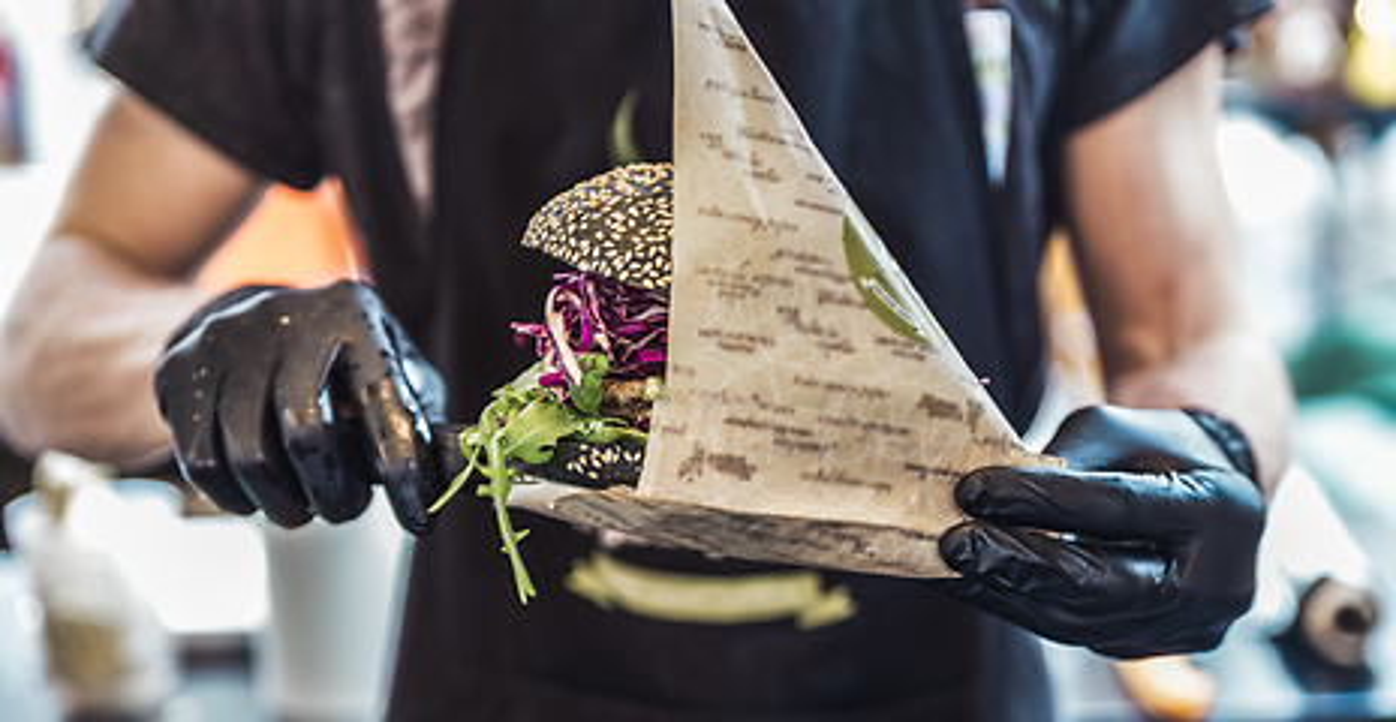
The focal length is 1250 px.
estimated width of the black latex glove located at (1117, 533)	98 mm.
depth of the burger top bun located at (612, 224)	470 mm.
Euclidean the burger located at (585, 347)–the black latex glove located at (1117, 533)	219 mm.
